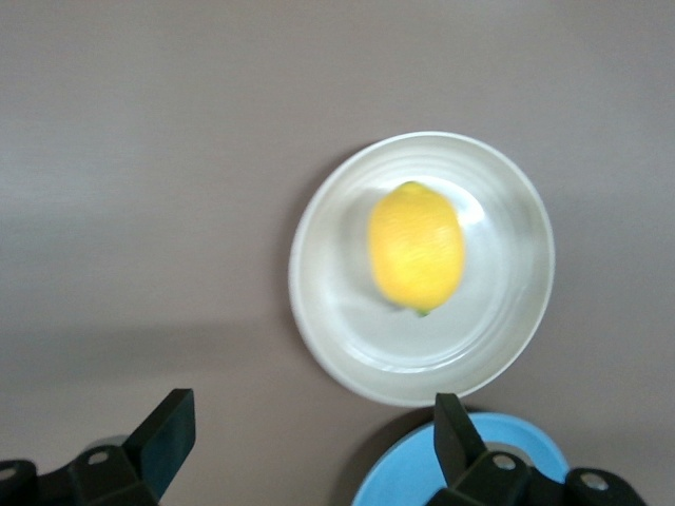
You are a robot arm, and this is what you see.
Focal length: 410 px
Q: How far into the scene is the lemon located at x=417, y=248, counting from the camera?
A: 24.5 cm.
Q: What's the camera's distance to the beige plate located at x=506, y=349?
A: 31.5 cm.
Q: Estimate the distance from the camera to the spot at x=529, y=234.
A: 30.9 cm.
Q: How distant is the lemon located at x=417, y=248 from the beige plate located at x=506, y=349?
A: 13.3 cm.
Q: How far off is the spot at x=347, y=460 from whoever took this picture?
A: 32.4 cm.
Q: In terms of distance from the camera, does the spot at x=374, y=471 exceed the spot at x=617, y=422?
A: Nope.
Q: Depth of the spot at x=331, y=335 from the viewer?
A: 29.4 cm.
